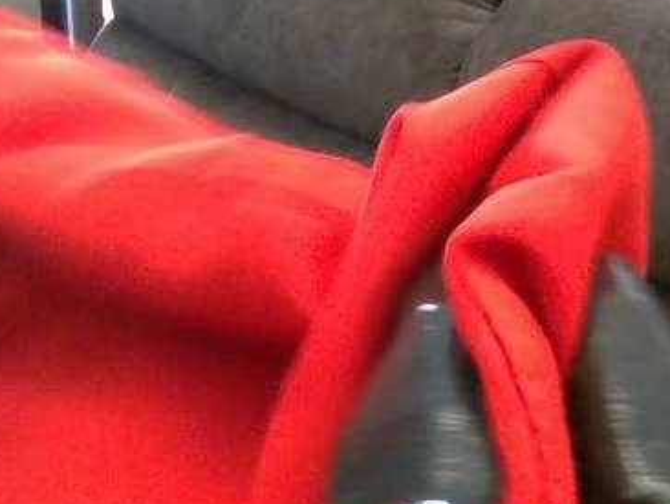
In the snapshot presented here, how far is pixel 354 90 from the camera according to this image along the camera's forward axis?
76.3 cm

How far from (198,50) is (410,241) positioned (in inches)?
36.36

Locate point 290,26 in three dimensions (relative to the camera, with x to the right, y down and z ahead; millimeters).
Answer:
(-45, -237, 809)

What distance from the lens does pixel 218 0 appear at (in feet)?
2.943

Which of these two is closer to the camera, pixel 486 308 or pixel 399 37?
pixel 486 308

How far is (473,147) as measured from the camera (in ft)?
0.267

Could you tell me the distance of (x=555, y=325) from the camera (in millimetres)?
62

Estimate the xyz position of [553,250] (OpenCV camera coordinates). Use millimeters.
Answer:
(19, 0, 63)

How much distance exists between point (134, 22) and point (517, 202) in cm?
110.4

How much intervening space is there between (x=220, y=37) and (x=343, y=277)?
2.860 feet

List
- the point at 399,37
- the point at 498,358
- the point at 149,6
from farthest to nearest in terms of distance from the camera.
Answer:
the point at 149,6, the point at 399,37, the point at 498,358

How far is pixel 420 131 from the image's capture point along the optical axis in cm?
8.3

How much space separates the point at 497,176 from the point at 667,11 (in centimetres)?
53.4

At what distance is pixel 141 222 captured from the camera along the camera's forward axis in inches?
3.96

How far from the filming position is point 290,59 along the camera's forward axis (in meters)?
0.819

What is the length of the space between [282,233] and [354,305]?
1.8 centimetres

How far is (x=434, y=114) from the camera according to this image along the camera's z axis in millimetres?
86

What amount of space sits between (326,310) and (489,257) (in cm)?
2.3

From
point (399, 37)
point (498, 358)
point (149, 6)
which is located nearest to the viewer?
point (498, 358)

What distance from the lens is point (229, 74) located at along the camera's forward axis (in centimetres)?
92.0

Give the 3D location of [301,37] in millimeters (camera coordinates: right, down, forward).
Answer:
(-33, -223, 799)

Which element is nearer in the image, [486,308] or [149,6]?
[486,308]
